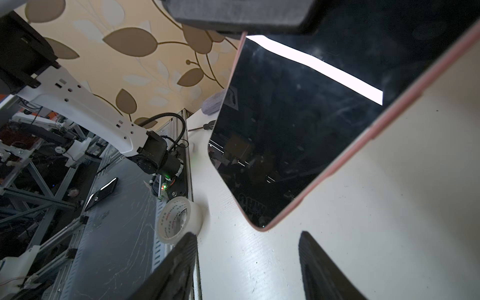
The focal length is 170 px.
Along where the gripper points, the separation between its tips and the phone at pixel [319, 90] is 0.014 m.
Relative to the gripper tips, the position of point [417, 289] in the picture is lower.
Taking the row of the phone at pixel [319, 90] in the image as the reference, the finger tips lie below it.
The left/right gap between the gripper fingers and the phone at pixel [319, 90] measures 0.033 m to the right.
